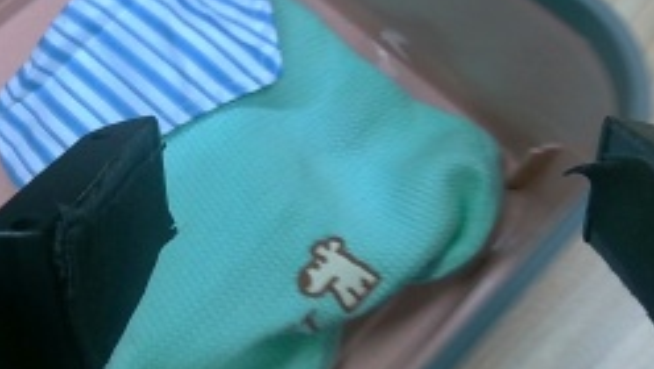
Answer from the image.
Q: Depth-wise, pixel (19, 291) or pixel (581, 249): which comes first? Use a full sentence.
A: Of pixel (19, 291) and pixel (581, 249), the lower depth value goes to pixel (19, 291).
Q: How much more depth does pixel (402, 72) have than pixel (336, 354)? Use a full sentence.
A: Taking pixel (336, 354) as the reference, pixel (402, 72) is farther away by 3.8 cm.
Q: What is the distance between the camera and pixel (288, 299)? Tell me briefly.
A: Pixel (288, 299) appears at a camera distance of 18.2 cm.
Q: What's the z-distance of pixel (436, 11) from the camera? Tell me briefly.
A: Pixel (436, 11) lies at roughly 19.9 cm from the camera.
Q: From the camera, how far is pixel (275, 365)? Tell me briefly.
A: The camera's distance to pixel (275, 365) comes out to 18.6 cm.
